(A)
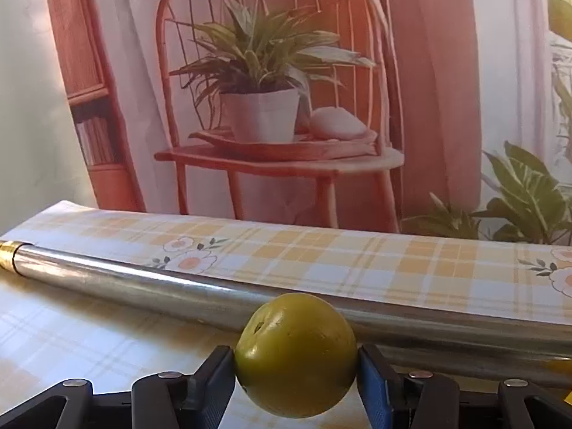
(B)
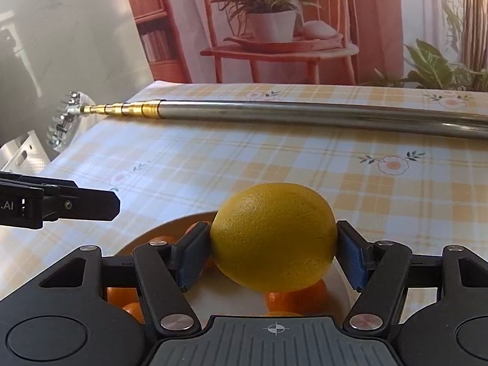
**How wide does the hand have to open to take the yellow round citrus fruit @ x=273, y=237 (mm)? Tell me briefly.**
In reality, the yellow round citrus fruit @ x=273, y=237 is 50 mm wide.

